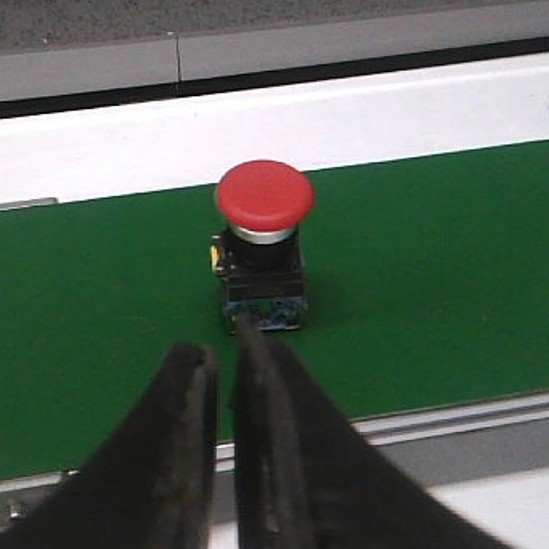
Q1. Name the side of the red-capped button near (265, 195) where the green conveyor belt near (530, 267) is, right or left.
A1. right

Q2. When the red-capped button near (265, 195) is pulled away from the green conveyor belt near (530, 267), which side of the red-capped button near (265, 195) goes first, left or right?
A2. left

